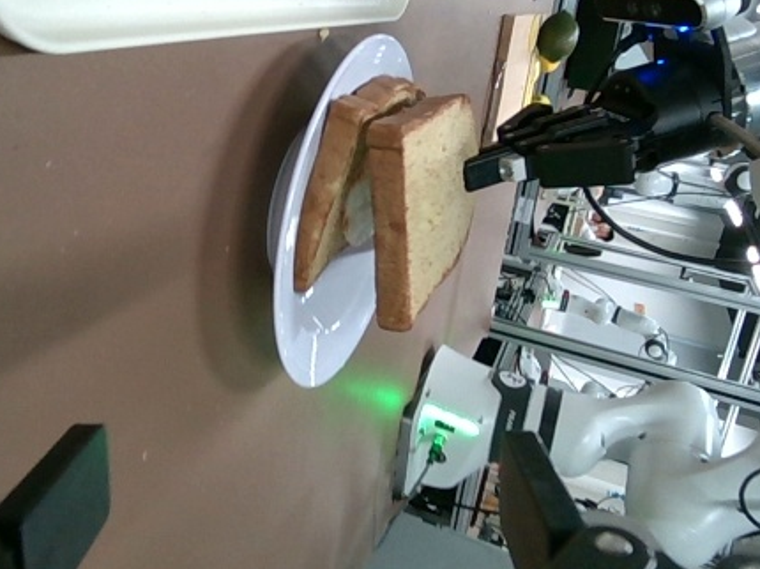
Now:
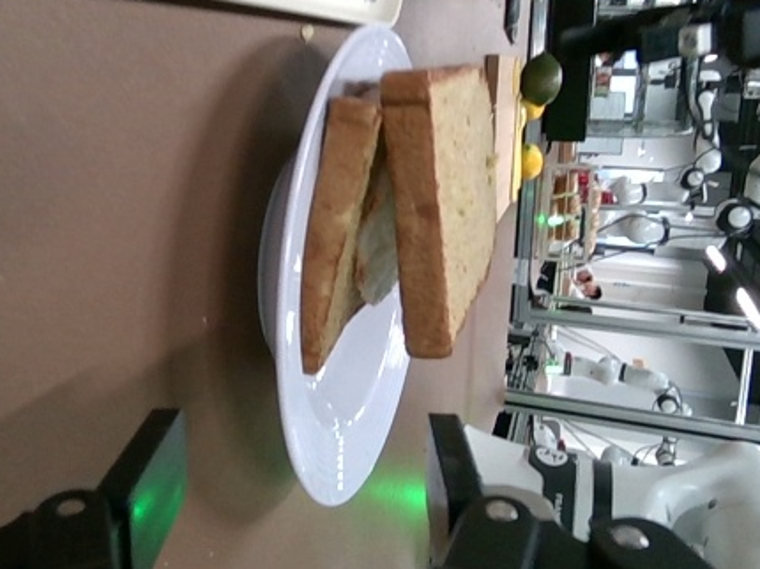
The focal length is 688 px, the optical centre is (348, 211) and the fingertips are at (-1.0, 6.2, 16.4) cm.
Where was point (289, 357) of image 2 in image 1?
[284, 281]
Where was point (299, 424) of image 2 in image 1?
[287, 328]
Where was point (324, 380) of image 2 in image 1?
[311, 298]
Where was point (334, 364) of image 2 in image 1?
[320, 288]
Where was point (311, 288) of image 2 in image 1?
[306, 233]
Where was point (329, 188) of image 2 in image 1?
[325, 164]
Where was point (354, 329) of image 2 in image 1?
[337, 264]
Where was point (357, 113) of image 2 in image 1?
[349, 114]
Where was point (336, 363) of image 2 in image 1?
[321, 287]
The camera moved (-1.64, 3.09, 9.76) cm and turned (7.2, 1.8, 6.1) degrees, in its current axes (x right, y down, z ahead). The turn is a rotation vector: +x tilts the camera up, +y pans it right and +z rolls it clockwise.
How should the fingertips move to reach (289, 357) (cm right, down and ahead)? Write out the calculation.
Same point in image 1: (284, 281)
Lens distortion: small
Corrected for the turn = (284, 281) rotated by (-7.2, -1.8, -6.1) degrees = (273, 378)
Disparity in y = 378 - 357 = 21 px
Pixels from centre = 378 - 211 = 167 px
Depth = (focal length × move down - pixels from centre × move ahead) / disparity = (688 × 3.09 - 167 × 9.76) / 21 = (2125.92 - 1629.92) / 21 = 496 / 21 = 23.6 cm
Right of the camera = (x - centre x) × depth / focal length = (289 - 348) × 23.6 / 688 = -2.0 cm
Down from the camera = (y - centre y) × depth / focal length = (357 - 211) × 23.6 / 688 = 5.0 cm
Offset = (right, down, depth) - fingertips = (-2.0, 5.0, 23.6) - (-1.0, 6.2, 16.4) = (-1.0, -1.2, 7.2) cm
If I closed now, would that point be between the fingertips? no
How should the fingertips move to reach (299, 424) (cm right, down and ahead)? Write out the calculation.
Same point in image 1: (287, 328)
Lens distortion: small
Corrected for the turn = (287, 328) rotated by (-7.2, -1.8, -6.1) degrees = (281, 427)
Disparity in x = 281 - 299 = -18 px
Pixels from centre = 281 - 348 = -67 px
Depth = (focal length × move right - pixels from centre × move ahead) / disparity = (688 × (-1.64) - (-67) × 9.76) / (-18) = (-1128.32 - (-653.92)) / (-18) = -474.4 / (-18) = 26.4 cm
Right of the camera = (x - centre x) × depth / focal length = (299 - 348) × 26.4 / 688 = -1.9 cm
Down from the camera = (y - centre y) × depth / focal length = (424 - 211) × 26.4 / 688 = 8.2 cm
Offset = (right, down, depth) - fingertips = (-1.9, 8.2, 26.4) - (-1.0, 6.2, 16.4) = (-0.9, 2.0, 10.0) cm
If I closed now, would that point be between the fingertips? no
